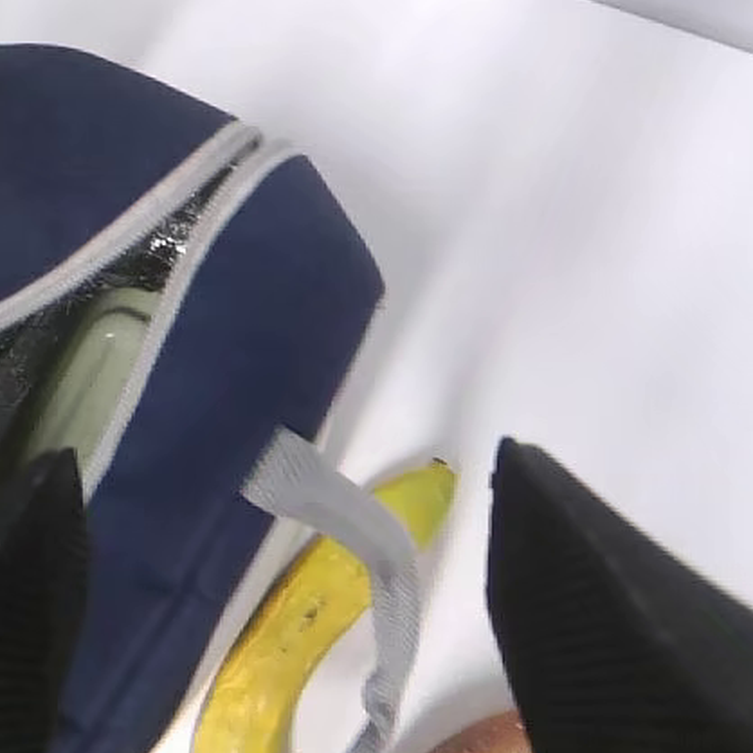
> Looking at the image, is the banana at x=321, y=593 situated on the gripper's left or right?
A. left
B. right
B
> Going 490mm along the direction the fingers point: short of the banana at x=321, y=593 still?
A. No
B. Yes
A
